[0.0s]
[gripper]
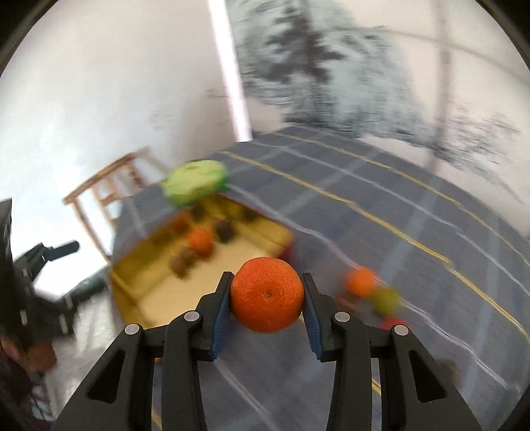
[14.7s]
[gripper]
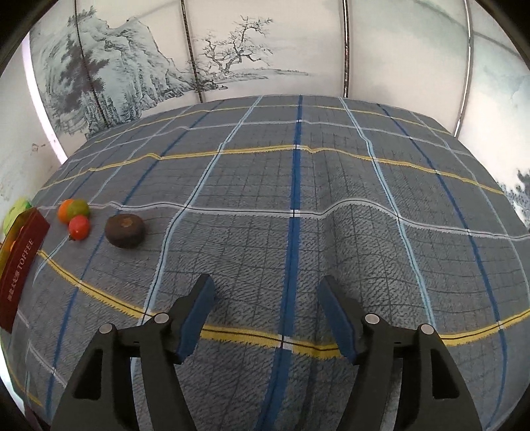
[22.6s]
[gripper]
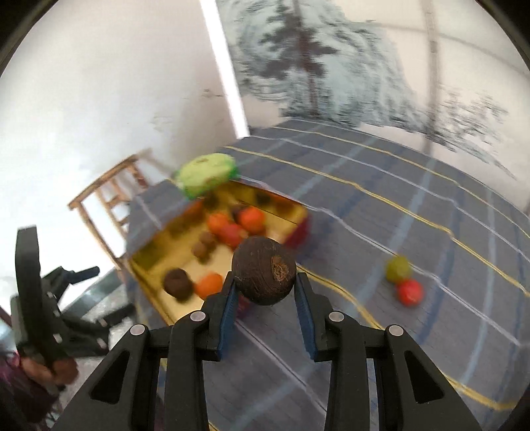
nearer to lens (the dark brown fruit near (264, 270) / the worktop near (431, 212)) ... dark brown fruit
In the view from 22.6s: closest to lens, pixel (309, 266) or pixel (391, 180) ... pixel (309, 266)
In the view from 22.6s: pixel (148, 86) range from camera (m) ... 0.720
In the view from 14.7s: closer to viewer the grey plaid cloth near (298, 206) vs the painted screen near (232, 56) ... grey plaid cloth
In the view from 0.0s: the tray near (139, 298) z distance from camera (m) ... 0.249
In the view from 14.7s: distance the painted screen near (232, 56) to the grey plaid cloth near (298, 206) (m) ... 0.613
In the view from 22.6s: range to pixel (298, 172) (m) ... 0.449
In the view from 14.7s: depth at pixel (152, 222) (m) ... 0.183
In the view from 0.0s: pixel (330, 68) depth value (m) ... 0.566
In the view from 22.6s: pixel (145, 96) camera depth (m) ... 0.736
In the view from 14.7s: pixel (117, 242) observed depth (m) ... 0.145
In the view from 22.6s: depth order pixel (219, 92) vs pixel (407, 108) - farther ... pixel (219, 92)
